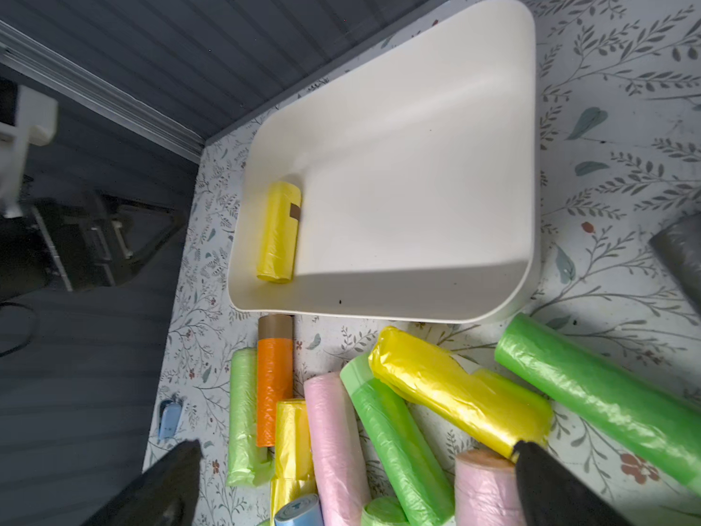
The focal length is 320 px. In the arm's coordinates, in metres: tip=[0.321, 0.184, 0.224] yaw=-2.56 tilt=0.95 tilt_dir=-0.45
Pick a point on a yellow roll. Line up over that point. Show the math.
Yellow roll: at (493, 407)
Going straight down, the gripper lands at: (502, 420)
Offset right in the picture ≈ -0.005 m
Offset up in the picture ≈ 0.008 m
Picture right, in the arm's axes = (cos(yaw), sin(yaw)) = (cos(-2.56), sin(-2.56)) = (-0.836, -0.549)
Picture up, in the arm's axes = (-sin(yaw), cos(yaw)) = (0.549, -0.836)
Move = offset right × picture right + offset up × picture up = -0.005 × (-0.836, -0.549) + 0.008 × (0.549, -0.836) = (0.009, -0.004) m
New position = tip + move = (0.321, 0.184) + (0.009, -0.004) = (0.330, 0.180) m
Distance to move = √(0.009² + (-0.004)²) = 0.010 m
Lined up to begin with (within 0.02 m)? 0.010 < 0.02, so yes
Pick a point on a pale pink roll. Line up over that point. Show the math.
Pale pink roll: at (344, 494)
Going straight down, the gripper lands at: (502, 420)
Offset right in the picture ≈ -0.147 m
Offset up in the picture ≈ -0.066 m
Picture right, in the arm's axes = (cos(yaw), sin(yaw)) = (cos(-2.56), sin(-2.56)) = (-0.836, -0.549)
Picture up, in the arm's axes = (-sin(yaw), cos(yaw)) = (0.549, -0.836)
Move = offset right × picture right + offset up × picture up = -0.147 × (-0.836, -0.549) + (-0.066) × (0.549, -0.836) = (0.087, 0.136) m
New position = tip + move = (0.321, 0.184) + (0.087, 0.136) = (0.408, 0.320) m
Distance to move = √(0.087² + 0.136²) = 0.161 m
Lined up to begin with (within 0.02 m)? 0.161 ≥ 0.02, so no
